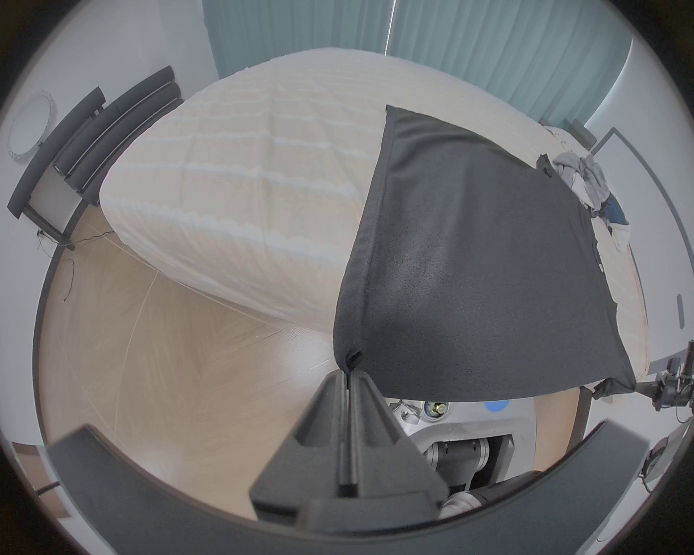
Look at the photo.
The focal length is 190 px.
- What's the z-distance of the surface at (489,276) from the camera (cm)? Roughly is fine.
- ~17 centimeters
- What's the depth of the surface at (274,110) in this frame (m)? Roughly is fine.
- ~0.25 meters
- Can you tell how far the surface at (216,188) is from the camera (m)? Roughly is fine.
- ~0.18 meters
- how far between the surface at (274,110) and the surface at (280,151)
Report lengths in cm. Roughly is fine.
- ~15 centimeters
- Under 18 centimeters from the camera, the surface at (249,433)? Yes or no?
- no
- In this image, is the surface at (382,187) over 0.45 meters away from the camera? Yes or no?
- no
